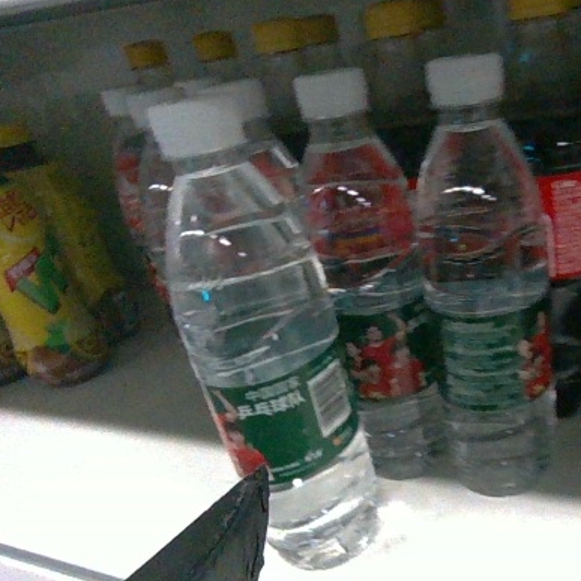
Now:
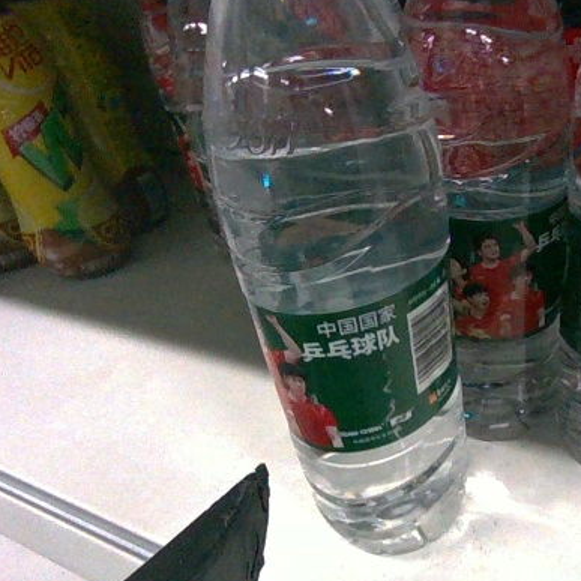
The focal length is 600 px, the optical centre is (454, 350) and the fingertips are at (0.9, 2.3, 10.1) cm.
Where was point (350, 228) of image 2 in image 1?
[265, 329]
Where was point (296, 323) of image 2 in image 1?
[232, 393]
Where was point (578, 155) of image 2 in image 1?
[423, 266]
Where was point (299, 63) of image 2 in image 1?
[224, 226]
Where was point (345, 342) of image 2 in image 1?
[266, 403]
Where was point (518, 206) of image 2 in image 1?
[390, 302]
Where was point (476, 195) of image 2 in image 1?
[358, 298]
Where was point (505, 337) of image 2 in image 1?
[396, 395]
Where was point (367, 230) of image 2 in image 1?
[275, 329]
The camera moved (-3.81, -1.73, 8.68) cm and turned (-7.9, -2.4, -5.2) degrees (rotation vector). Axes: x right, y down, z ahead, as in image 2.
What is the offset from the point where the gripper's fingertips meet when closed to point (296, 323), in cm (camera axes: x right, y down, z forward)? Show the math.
Same point in image 1: (232, 393)
Lens distortion: small
Without the rotation = (232, 393) rotated by (7.9, 2.4, 5.2) degrees = (261, 291)
Disparity in x = 261 - 296 = -35 px
Pixels from centre = 261 - 454 = -193 px
Depth = (focal length * move right - pixels from centre * move ahead) / disparity = (600 * (-3.81) - (-193) * 8.68) / (-35) = (-2286 - (-1675.24)) / (-35) = -610.76 / (-35) = 17.5 cm
Right of the camera = (x - centre x) * depth / focal length = (296 - 454) * 17.5 / 600 = -4.6 cm
Down from the camera = (y - centre y) * depth / focal length = (323 - 350) * 17.5 / 600 = -0.8 cm
Offset = (right, down, depth) - fingertips = (-4.6, -0.8, 17.5) - (0.9, 2.3, 10.1) = (-5.5, -3.1, 7.4) cm
Would closing now pinch that exact spot? no
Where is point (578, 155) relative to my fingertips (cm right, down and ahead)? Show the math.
Same point in image 1: (423, 266)
Lens distortion: small
Without the rotation = (423, 266) rotated by (7.9, 2.4, 5.2) degrees = (459, 178)
Disparity in x = 459 - 578 = -119 px
Pixels from centre = 459 - 454 = 5 px
Depth = (focal length * move right - pixels from centre * move ahead) / disparity = (600 * (-3.81) - 5 * 8.68) / (-119) = (-2286 - 43.4) / (-119) = -2329.4 / (-119) = 19.6 cm
Right of the camera = (x - centre x) * depth / focal length = (578 - 454) * 19.6 / 600 = 4.1 cm
Down from the camera = (y - centre y) * depth / focal length = (155 - 350) * 19.6 / 600 = -6.4 cm
Offset = (right, down, depth) - fingertips = (4.1, -6.4, 19.6) - (0.9, 2.3, 10.1) = (3.2, -8.7, 9.5) cm
Would closing now pinch that exact spot? no
